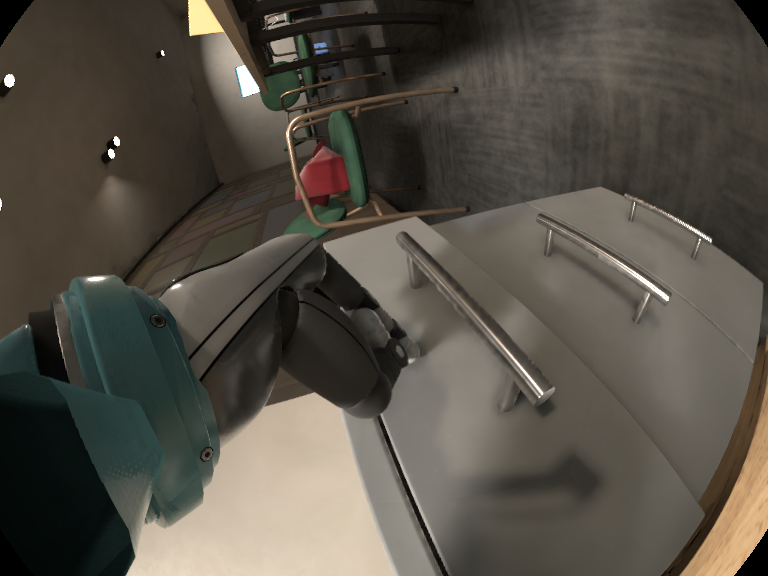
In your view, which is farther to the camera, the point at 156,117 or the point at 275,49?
the point at 275,49

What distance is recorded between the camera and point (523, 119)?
0.620m

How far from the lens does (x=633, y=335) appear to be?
0.160 meters

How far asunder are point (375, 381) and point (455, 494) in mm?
72

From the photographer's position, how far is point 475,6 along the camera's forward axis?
502mm

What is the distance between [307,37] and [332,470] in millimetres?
2130

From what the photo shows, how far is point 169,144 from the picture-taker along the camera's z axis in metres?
3.485

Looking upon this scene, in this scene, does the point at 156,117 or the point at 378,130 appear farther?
the point at 156,117

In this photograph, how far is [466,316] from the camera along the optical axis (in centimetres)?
13.8

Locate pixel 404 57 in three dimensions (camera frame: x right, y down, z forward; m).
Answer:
(0.105, -1.184, 1.051)

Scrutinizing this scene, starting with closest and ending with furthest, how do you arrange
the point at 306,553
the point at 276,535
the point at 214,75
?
1. the point at 306,553
2. the point at 276,535
3. the point at 214,75

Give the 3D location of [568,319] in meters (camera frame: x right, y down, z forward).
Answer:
(0.155, 0.027, 0.193)

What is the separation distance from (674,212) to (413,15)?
102.5 cm

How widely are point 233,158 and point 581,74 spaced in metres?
7.863

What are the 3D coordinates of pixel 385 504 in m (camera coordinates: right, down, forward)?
(0.001, 0.116, 0.115)

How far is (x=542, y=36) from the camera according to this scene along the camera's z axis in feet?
1.288

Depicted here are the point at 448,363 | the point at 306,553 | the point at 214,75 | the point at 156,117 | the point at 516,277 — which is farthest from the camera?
the point at 214,75

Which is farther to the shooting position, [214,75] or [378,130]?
[214,75]

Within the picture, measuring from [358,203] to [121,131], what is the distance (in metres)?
4.019

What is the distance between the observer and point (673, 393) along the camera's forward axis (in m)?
0.108

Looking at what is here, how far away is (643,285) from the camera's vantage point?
0.497 ft

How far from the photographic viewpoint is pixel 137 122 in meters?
2.387

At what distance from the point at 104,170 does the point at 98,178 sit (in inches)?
7.36
